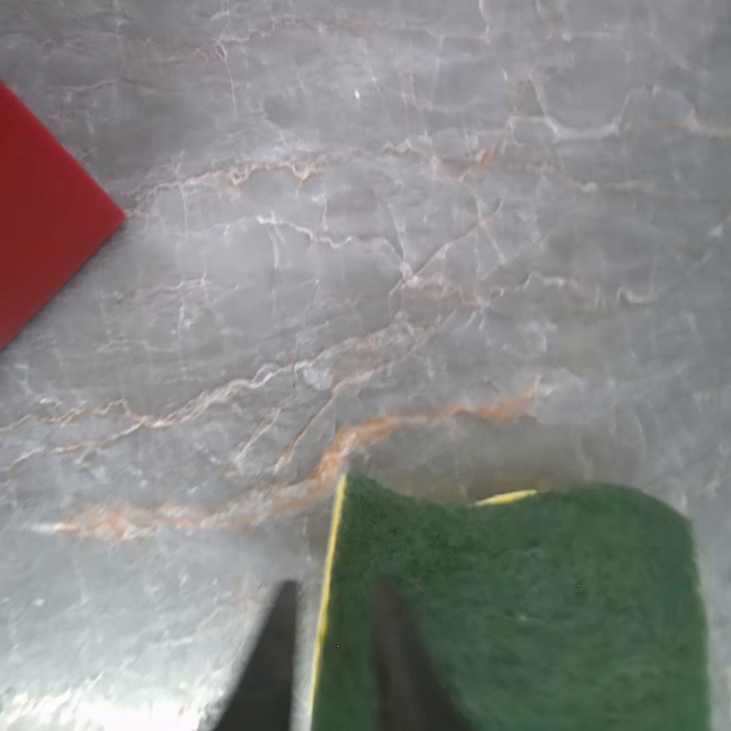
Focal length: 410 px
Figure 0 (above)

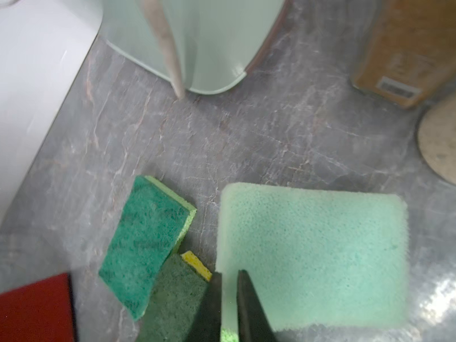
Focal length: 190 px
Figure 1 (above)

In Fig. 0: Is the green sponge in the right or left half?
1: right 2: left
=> 1
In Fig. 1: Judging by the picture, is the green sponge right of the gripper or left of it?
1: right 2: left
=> 2
